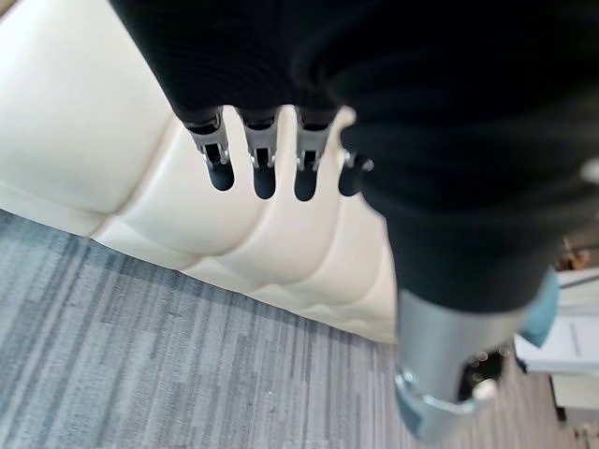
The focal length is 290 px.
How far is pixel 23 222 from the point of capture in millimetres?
517

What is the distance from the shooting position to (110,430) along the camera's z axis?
555 mm

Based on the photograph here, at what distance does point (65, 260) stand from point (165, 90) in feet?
2.068

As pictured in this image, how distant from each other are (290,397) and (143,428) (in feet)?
1.369

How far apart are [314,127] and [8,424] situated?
2.189 ft

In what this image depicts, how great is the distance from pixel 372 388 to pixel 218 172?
1.257m

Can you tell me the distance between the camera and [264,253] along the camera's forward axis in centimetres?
51.0

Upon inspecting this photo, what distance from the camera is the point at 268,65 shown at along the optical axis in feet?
0.220

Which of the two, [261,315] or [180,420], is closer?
[180,420]

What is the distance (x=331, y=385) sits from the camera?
1.025 m

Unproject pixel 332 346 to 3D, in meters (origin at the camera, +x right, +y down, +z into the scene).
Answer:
(0.095, 0.379, 1.063)

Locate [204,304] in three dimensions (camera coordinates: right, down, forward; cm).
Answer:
(-25.8, 15.8, 74.3)

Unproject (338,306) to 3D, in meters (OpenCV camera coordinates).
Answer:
(0.084, 0.169, 0.770)

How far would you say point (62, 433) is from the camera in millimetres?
502

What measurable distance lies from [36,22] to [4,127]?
0.101m

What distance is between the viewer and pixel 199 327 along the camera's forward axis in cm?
72.4

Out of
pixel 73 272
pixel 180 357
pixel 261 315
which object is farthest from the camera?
pixel 261 315

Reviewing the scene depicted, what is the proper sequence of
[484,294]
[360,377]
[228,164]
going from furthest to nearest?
[360,377] → [228,164] → [484,294]

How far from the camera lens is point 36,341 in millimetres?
501

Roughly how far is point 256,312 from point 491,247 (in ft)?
2.791

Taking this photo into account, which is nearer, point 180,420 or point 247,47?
point 247,47

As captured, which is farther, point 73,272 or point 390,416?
point 390,416

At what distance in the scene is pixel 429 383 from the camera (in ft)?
0.212
